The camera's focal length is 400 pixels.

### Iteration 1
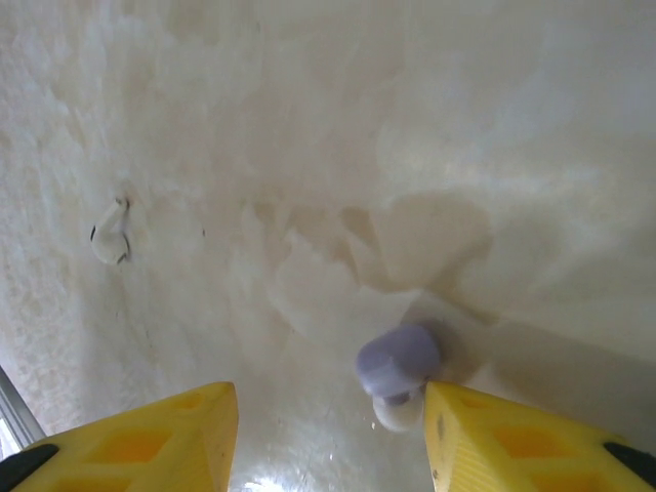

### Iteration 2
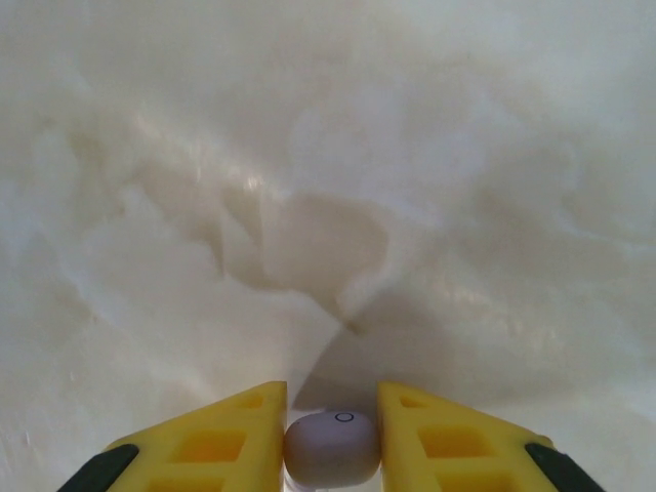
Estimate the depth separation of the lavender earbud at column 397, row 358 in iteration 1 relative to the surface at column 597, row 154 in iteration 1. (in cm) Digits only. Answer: 2.3
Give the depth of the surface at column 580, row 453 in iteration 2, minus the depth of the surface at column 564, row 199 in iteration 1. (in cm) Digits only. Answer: 2.0
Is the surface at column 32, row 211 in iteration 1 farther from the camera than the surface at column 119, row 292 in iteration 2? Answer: yes
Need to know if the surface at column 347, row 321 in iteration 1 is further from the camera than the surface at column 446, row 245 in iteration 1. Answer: yes
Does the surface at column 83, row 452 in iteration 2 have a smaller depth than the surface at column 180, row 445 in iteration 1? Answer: no
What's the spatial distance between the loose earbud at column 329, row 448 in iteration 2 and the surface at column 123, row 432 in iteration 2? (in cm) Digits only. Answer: 5.4
